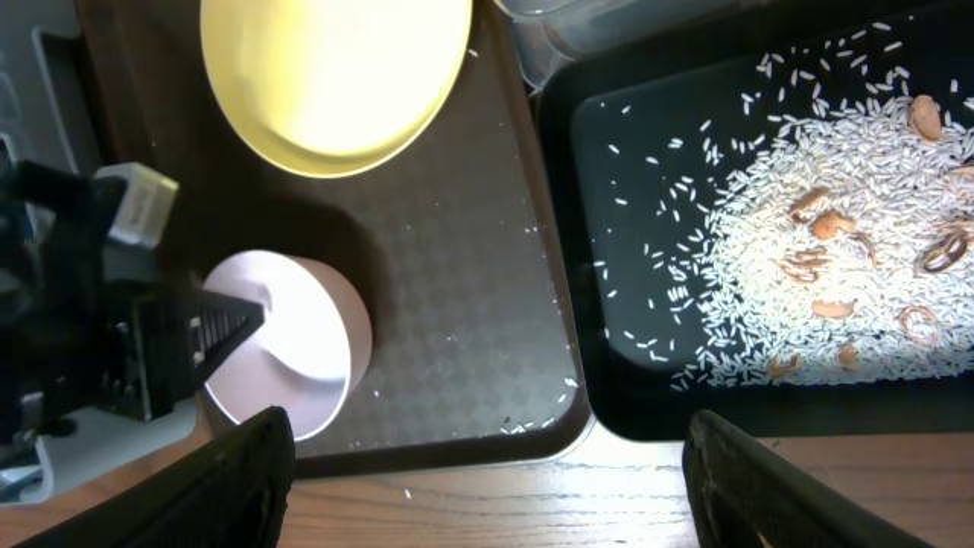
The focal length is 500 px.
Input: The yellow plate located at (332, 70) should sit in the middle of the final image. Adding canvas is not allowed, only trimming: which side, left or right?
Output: Right.
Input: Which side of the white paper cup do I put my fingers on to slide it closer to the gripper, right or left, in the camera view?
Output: Left.
